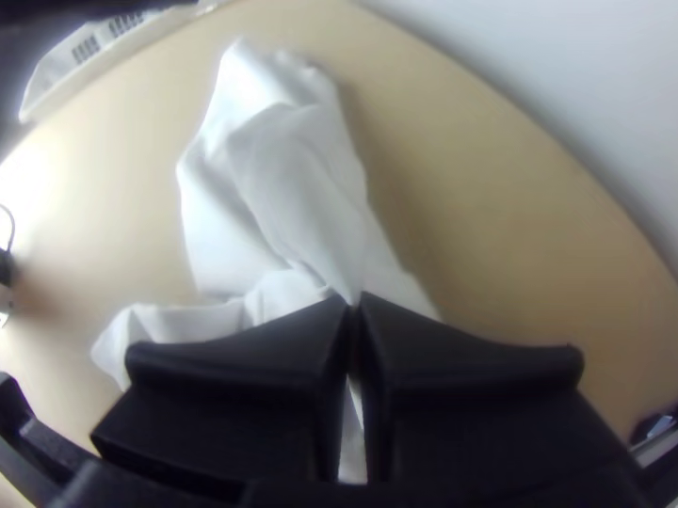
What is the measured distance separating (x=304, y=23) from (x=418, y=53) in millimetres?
178

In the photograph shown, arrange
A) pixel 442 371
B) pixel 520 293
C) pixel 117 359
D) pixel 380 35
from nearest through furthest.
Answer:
pixel 442 371, pixel 117 359, pixel 520 293, pixel 380 35

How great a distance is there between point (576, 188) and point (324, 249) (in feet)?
0.99

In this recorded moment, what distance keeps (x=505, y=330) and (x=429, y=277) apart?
8.1 cm

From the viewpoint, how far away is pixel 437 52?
36.5 centimetres

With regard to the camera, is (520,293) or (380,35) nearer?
(520,293)

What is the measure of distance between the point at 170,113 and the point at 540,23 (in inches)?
21.67

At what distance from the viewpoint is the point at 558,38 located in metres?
0.32

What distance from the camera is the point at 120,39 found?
35.2 cm

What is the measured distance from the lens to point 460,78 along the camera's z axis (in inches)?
13.60

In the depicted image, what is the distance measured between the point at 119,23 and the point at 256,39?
58.0cm

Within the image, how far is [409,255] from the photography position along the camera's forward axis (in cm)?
26.4

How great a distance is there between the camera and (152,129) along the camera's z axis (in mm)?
317

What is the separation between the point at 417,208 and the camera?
0.28 meters

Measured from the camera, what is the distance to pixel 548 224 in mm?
274

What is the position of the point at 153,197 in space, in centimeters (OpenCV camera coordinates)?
(-18.7, -5.2, 28.3)

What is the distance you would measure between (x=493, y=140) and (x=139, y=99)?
1.478 feet

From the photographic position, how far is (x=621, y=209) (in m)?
0.28

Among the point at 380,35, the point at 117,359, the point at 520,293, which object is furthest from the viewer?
the point at 380,35

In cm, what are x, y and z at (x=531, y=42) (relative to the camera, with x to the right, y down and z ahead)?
(31.2, -33.5, 37.1)

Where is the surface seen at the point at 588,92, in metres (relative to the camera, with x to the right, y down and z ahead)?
(0.389, -0.241, 0.345)

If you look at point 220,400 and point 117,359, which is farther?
point 117,359

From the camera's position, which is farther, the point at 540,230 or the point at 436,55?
the point at 436,55
